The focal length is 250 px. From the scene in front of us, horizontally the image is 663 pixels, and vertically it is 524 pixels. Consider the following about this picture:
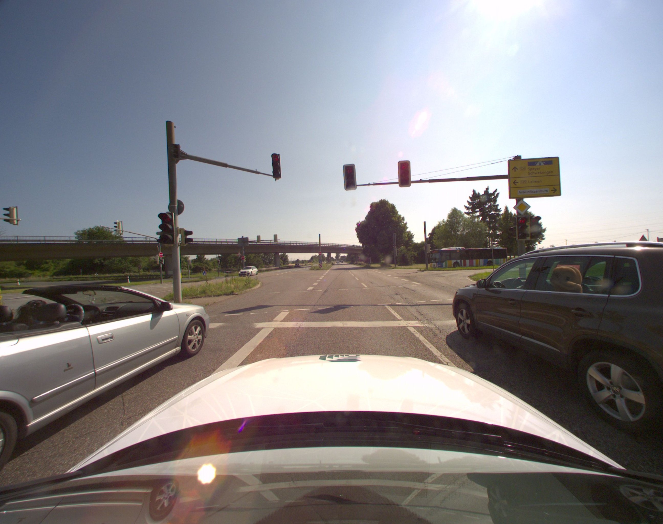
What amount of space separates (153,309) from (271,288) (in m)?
11.2

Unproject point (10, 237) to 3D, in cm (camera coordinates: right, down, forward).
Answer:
(-4529, -317, 3445)

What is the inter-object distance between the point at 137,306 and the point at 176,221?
6505 mm

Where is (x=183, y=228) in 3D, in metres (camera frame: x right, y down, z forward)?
(-5.61, -1.15, 9.12)

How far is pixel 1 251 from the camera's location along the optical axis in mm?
35557

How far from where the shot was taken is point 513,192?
1288cm

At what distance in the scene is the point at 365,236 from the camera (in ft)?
177

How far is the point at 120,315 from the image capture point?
3578 mm

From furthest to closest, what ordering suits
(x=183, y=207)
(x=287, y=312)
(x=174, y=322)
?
(x=183, y=207)
(x=287, y=312)
(x=174, y=322)

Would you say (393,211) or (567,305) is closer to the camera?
(567,305)

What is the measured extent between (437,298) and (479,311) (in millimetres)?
5662

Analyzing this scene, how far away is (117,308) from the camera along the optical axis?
12.3 ft

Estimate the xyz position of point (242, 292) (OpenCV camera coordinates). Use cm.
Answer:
(-475, 159, 1257)

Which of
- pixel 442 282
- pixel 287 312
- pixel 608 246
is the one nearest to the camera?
pixel 608 246

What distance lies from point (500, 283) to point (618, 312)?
1.91 m

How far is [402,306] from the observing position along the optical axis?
8190mm

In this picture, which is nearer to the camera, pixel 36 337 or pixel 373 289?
pixel 36 337

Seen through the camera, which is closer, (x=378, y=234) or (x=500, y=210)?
(x=378, y=234)

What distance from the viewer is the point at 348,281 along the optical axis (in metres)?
18.7

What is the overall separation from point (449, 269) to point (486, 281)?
2974 centimetres

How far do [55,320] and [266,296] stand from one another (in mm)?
8468

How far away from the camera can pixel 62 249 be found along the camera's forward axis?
3941 cm

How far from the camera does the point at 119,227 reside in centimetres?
2438
